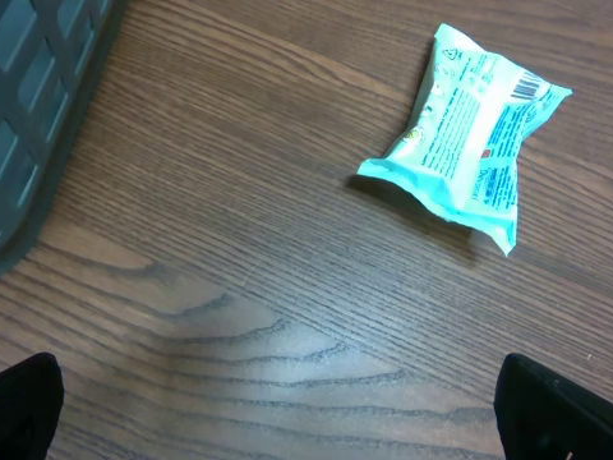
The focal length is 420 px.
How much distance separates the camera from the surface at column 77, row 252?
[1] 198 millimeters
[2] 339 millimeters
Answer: 1
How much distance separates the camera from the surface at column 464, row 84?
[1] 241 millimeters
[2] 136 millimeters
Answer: 1
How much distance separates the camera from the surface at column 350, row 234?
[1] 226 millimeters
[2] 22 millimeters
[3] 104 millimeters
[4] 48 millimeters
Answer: 1
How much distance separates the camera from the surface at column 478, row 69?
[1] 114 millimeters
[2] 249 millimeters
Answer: 2
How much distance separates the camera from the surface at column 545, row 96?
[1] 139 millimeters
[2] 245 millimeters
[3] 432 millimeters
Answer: 2
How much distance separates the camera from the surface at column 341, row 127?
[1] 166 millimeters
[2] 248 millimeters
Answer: 2
